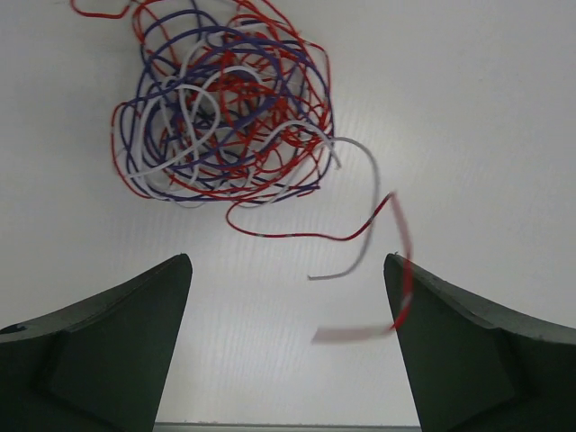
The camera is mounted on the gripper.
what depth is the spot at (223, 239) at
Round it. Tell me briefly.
Depth: 24 centimetres.

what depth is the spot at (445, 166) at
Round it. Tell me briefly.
Depth: 24 centimetres.

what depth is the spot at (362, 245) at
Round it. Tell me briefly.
Depth: 26 centimetres.

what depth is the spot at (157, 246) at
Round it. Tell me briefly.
Depth: 24 centimetres.

